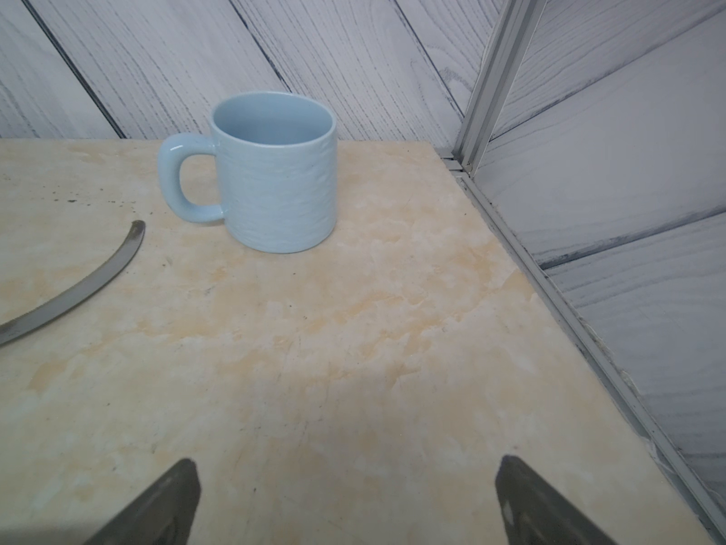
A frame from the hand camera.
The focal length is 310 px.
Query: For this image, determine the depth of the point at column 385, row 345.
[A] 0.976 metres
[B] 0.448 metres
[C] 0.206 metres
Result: C
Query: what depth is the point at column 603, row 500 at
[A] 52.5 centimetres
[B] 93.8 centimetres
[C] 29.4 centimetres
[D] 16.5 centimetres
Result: D
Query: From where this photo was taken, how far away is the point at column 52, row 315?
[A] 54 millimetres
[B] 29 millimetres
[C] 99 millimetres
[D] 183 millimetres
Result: D
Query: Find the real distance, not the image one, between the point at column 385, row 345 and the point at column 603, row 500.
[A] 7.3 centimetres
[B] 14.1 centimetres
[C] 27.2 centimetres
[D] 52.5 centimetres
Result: B
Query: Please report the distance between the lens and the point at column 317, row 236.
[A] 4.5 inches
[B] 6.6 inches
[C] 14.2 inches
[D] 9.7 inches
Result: D
